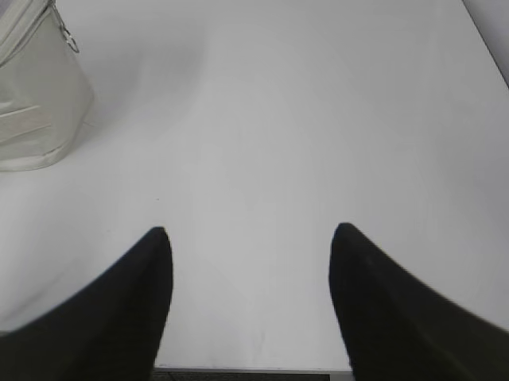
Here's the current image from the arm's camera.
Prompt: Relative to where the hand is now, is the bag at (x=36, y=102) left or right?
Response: Left

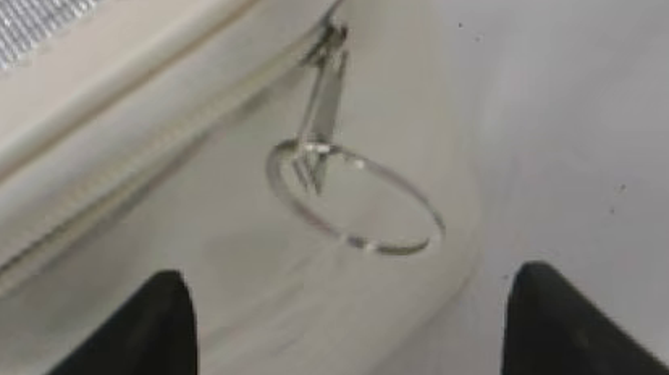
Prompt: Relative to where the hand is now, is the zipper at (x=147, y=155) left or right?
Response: Left

